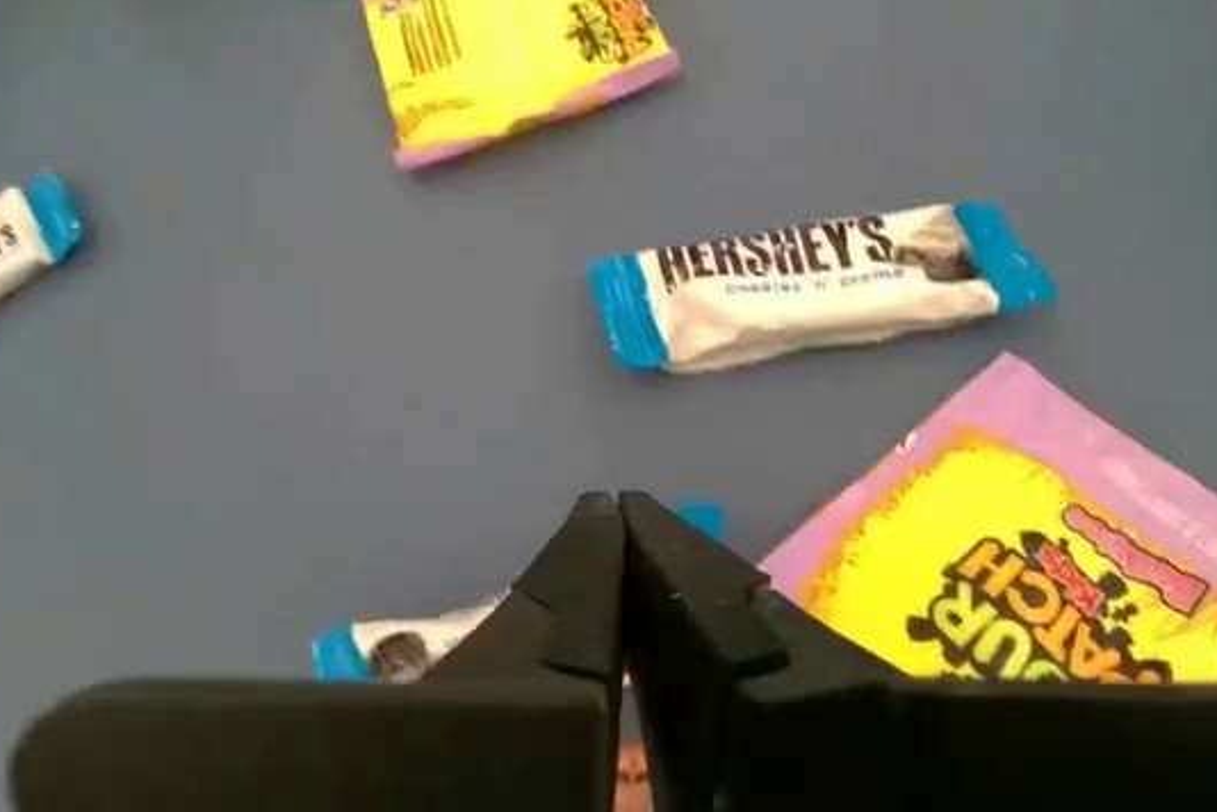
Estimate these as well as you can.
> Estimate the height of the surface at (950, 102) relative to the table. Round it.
0 cm.
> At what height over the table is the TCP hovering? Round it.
5 cm.
